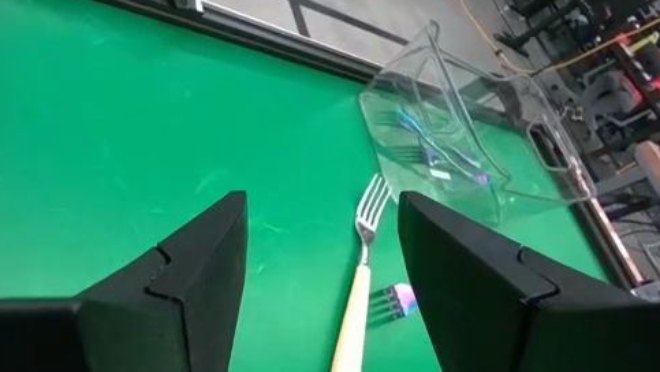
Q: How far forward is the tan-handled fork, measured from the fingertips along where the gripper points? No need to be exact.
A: The along-axis distance from the fingertips to the tan-handled fork works out to 0.13 metres.
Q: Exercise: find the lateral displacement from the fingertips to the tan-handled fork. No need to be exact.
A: The lateral shift required before the jaws line up with the tan-handled fork is 0.03 metres to the right.
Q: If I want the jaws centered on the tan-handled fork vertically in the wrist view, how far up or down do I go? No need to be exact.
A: Aligning the fingers with the tan-handled fork, as seen in the wrist camera, takes a vertical move of 0.17 metres down.
